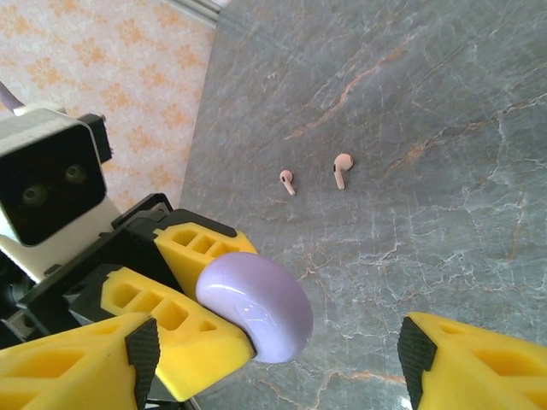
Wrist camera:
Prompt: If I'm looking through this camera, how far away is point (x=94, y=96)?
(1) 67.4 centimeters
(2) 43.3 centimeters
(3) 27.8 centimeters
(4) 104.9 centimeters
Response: 1

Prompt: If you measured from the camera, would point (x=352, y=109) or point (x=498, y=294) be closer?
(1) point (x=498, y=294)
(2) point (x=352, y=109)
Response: 1

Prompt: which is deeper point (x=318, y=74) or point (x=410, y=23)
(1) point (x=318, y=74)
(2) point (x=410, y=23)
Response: 1

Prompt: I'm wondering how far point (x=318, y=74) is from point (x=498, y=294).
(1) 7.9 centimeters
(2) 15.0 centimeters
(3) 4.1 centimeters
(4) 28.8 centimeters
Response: 4

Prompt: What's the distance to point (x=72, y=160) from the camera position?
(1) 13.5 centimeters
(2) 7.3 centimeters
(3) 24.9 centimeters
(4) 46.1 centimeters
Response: 1

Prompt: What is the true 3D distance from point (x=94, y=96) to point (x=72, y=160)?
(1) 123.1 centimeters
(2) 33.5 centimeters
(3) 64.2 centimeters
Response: 3

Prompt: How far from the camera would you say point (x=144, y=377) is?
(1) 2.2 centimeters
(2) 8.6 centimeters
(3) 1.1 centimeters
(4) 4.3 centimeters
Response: 2

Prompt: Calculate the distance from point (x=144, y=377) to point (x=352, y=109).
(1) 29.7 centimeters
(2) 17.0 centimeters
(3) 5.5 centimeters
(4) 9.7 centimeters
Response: 1

